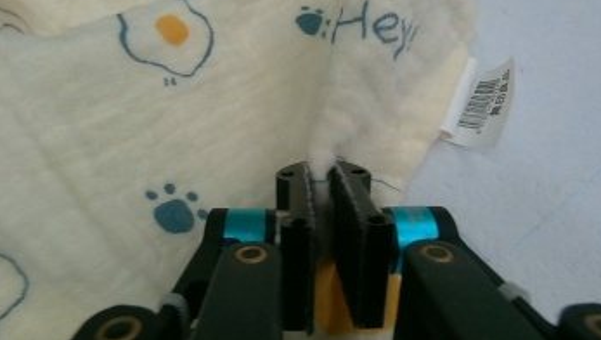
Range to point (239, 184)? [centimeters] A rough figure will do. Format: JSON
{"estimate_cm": 11}
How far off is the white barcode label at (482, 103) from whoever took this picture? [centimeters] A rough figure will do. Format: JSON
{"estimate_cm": 12}
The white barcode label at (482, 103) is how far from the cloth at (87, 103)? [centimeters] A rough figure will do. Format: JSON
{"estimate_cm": 12}
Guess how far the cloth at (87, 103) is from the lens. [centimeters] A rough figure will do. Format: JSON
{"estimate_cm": 12}
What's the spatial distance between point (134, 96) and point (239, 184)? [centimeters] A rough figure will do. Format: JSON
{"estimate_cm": 5}
